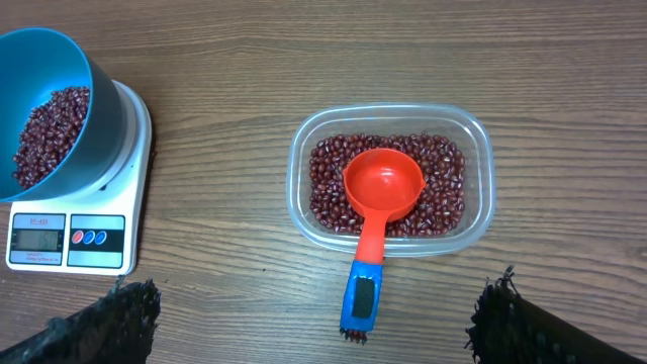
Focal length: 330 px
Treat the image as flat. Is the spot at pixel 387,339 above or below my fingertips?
Below
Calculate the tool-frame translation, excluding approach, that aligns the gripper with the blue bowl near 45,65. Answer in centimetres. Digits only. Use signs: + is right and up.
-29.5, 3.9
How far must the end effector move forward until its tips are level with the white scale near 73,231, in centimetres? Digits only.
22.5
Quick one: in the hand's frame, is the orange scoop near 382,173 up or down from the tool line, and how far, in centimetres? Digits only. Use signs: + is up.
-4.6
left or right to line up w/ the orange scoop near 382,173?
right
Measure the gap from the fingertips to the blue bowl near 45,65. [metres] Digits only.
0.417
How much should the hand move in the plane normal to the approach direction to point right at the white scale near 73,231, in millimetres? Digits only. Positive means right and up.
-271, -126
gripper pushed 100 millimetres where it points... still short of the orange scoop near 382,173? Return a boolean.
True
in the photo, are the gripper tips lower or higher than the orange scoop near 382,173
Lower
